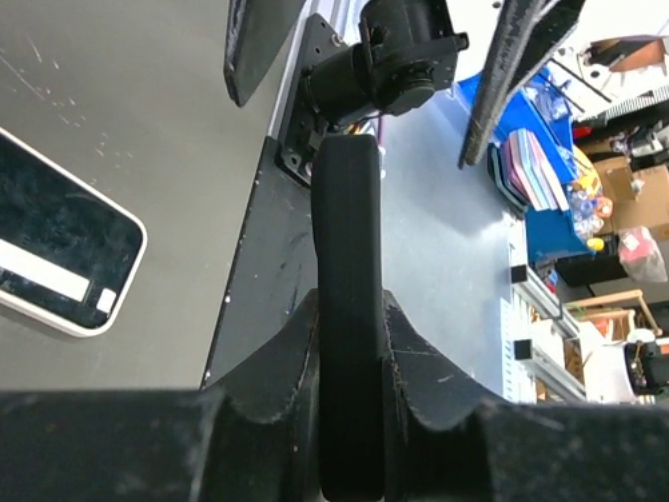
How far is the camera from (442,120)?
2.472 feet

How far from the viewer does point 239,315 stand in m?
0.373

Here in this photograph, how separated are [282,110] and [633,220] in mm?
4459

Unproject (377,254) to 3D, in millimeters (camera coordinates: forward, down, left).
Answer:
(98, 1, -8)

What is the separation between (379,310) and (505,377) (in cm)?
68.8

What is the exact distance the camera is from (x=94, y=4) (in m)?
0.334

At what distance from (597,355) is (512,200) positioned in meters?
0.354

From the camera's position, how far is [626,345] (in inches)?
37.34

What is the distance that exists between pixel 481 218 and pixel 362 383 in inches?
28.84

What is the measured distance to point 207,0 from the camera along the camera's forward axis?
42.0cm

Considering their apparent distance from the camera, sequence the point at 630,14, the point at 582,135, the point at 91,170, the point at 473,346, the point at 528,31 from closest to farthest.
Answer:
the point at 528,31 < the point at 91,170 < the point at 630,14 < the point at 473,346 < the point at 582,135

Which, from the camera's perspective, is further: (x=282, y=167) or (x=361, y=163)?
(x=282, y=167)

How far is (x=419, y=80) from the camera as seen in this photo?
0.408m

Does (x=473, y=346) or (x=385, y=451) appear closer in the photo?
(x=385, y=451)

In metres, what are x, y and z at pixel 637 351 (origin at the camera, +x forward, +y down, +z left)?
(0.929, 0.183, -0.549)

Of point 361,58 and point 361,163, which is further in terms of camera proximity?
point 361,58

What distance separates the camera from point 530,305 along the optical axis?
87.1cm

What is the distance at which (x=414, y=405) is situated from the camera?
0.070 meters

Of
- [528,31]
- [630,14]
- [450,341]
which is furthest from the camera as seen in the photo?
[450,341]

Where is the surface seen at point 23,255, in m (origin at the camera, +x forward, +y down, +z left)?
(0.259, 0.002, 0.153)

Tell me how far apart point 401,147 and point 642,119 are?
5943 mm

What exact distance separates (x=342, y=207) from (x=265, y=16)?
0.082 metres

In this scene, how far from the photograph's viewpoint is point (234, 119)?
16.32 inches
